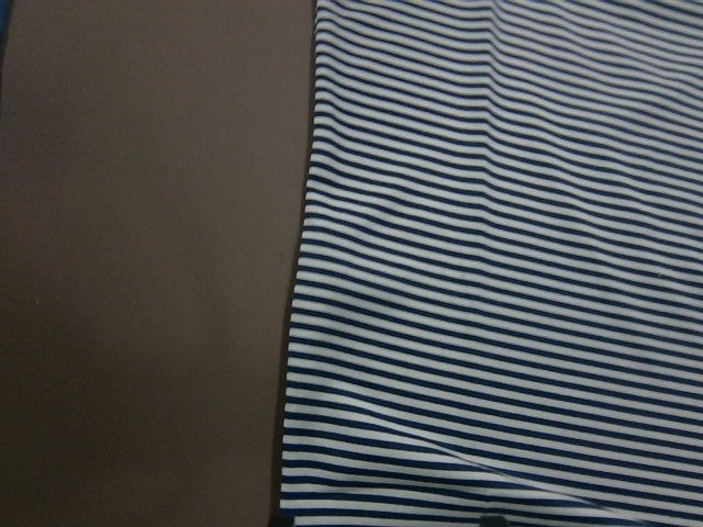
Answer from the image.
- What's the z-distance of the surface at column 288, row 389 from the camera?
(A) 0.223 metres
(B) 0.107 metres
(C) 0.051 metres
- A
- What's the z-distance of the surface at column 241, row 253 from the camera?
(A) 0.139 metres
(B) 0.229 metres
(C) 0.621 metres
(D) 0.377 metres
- B
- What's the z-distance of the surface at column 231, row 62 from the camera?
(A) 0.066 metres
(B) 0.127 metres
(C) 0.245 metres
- C
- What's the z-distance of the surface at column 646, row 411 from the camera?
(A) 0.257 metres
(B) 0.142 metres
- A
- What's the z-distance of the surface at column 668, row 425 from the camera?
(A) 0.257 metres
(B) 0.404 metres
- A
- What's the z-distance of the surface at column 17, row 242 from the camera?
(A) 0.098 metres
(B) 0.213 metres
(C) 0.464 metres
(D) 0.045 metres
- B
